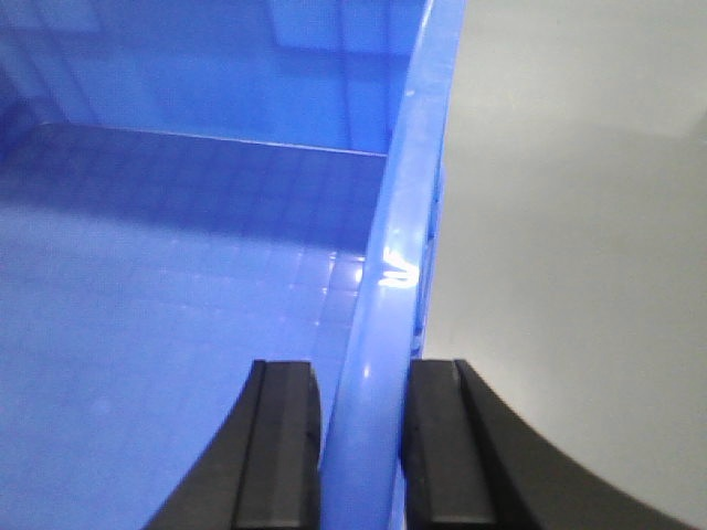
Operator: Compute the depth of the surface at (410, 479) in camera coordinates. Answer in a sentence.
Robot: The surface at (410, 479) is at a depth of 9.6 cm.
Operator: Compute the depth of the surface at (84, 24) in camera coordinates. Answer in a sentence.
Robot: The surface at (84, 24) is at a depth of 36.5 cm.
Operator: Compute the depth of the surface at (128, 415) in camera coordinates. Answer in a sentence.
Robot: The surface at (128, 415) is at a depth of 26.8 cm.
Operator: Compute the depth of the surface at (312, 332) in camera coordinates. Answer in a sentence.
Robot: The surface at (312, 332) is at a depth of 29.5 cm.
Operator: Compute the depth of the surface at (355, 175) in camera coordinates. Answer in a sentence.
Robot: The surface at (355, 175) is at a depth of 36.3 cm.
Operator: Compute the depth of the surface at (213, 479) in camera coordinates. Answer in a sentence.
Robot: The surface at (213, 479) is at a depth of 7.8 cm.
